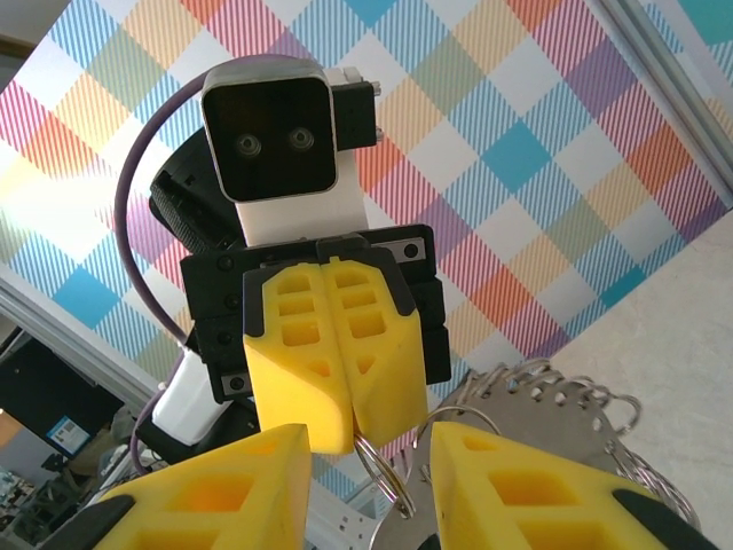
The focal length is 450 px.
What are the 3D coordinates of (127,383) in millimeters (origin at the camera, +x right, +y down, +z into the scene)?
(-430, 197, 824)

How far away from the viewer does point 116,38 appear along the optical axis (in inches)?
26.14

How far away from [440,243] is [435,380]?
60.9 cm

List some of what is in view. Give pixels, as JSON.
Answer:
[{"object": "keyring", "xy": [550, 395]}]

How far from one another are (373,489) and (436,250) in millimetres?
491

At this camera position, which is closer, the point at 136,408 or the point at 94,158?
the point at 94,158

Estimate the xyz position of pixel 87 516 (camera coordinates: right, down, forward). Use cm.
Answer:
(-3.7, 3.2, 6.0)

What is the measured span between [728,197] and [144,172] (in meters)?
0.99

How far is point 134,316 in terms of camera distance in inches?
31.47

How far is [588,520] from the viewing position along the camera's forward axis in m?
0.06

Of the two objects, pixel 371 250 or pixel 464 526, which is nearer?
pixel 464 526

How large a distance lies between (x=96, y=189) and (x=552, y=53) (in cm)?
76.0

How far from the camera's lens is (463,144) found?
0.73 m

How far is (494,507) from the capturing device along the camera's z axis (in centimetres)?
6.0

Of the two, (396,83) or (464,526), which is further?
(396,83)

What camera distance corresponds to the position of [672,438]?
1.754ft

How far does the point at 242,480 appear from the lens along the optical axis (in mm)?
71

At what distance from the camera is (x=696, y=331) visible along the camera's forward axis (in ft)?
2.00
